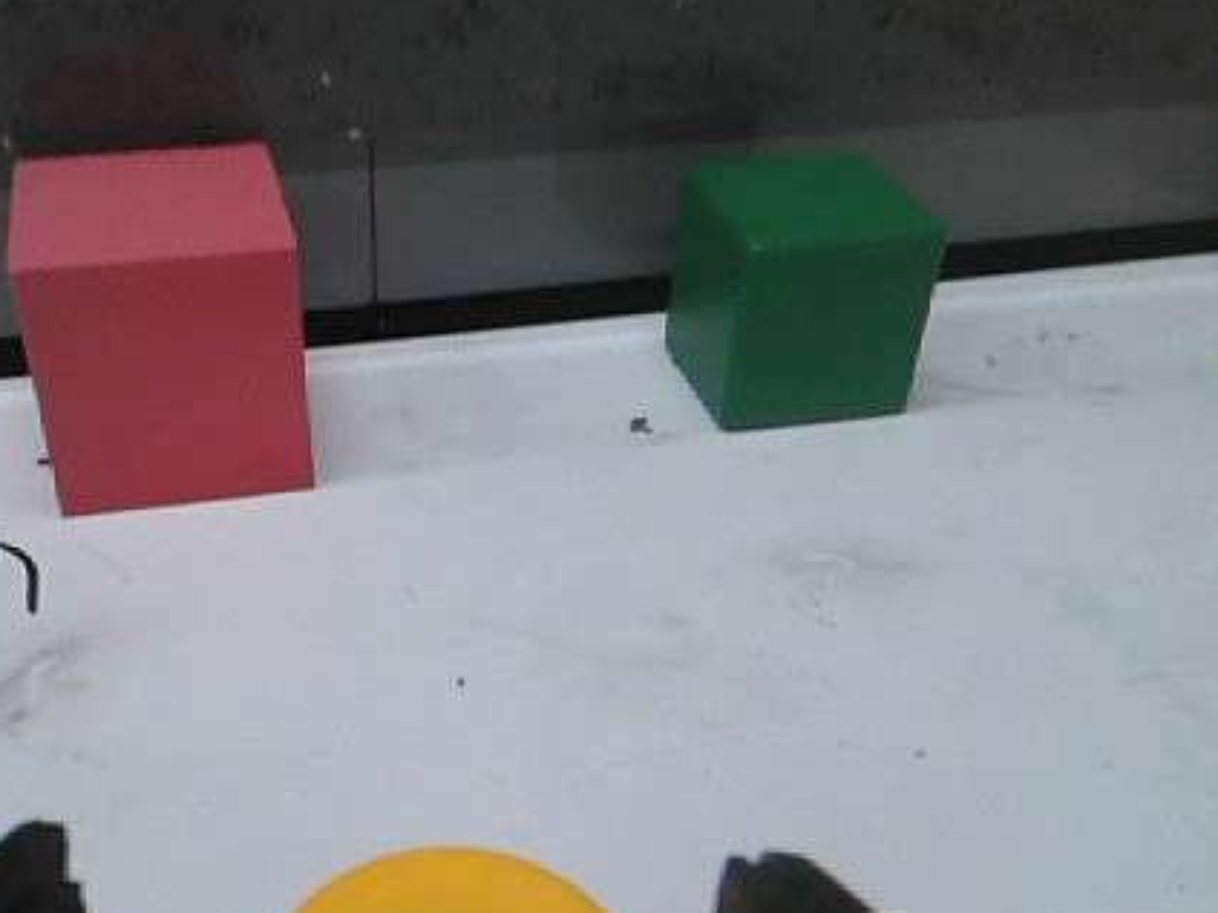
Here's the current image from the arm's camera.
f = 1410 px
**Question:** Can you estimate how long the pink block @ (151, 260) is?
**Answer:** approx. 0.083 meters

